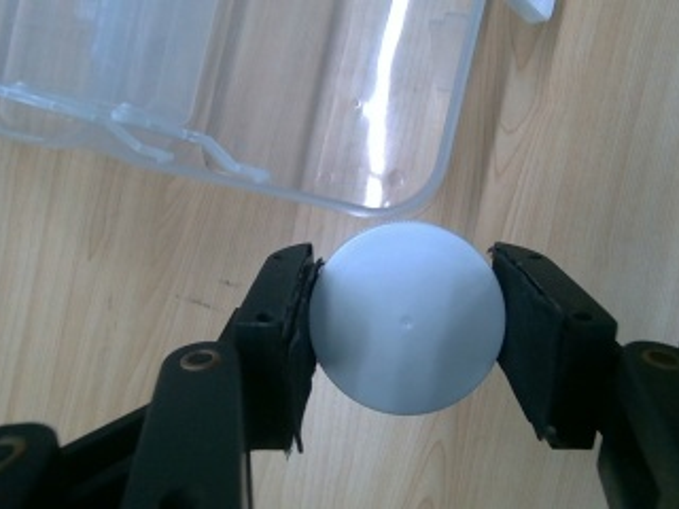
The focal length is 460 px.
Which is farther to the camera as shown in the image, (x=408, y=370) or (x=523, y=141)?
(x=523, y=141)

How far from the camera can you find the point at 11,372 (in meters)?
0.38

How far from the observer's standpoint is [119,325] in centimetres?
35.9

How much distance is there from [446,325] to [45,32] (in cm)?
42.9

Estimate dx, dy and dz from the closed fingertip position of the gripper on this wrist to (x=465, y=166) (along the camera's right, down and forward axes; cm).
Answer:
(7.0, -6.6, 18.8)

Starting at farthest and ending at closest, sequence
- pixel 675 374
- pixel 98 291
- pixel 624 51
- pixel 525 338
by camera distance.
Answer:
1. pixel 98 291
2. pixel 624 51
3. pixel 525 338
4. pixel 675 374

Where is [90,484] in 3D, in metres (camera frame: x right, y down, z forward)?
(-0.034, 0.031, 0.064)

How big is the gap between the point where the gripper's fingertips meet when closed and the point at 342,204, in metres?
0.21

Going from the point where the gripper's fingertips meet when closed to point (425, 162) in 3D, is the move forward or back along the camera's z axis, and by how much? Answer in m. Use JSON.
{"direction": "forward", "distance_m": 0.194}

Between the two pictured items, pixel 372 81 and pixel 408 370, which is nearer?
pixel 408 370

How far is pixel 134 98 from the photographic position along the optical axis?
0.36m

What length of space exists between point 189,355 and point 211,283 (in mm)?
279

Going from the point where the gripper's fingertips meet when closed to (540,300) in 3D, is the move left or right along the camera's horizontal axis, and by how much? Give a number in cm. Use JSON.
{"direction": "right", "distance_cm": 2.1}

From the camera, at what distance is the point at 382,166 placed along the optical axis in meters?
0.31

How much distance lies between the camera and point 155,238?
352mm

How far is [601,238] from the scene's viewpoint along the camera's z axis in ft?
0.93

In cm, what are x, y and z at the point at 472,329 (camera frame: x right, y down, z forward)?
(2.6, 1.5, 8.8)

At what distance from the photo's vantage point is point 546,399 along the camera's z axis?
0.249 ft

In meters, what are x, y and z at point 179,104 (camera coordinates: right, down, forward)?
(-0.119, -0.112, 0.348)

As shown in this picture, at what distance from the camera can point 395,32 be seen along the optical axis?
1.022 ft

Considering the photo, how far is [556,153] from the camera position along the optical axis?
0.946 feet

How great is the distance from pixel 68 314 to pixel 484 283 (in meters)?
0.37

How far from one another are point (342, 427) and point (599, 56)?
29.6cm

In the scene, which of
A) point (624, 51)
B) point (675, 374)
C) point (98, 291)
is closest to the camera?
point (675, 374)

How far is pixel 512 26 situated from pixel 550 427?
0.958 feet

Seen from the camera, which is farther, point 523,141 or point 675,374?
point 523,141

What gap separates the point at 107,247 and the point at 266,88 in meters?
0.17
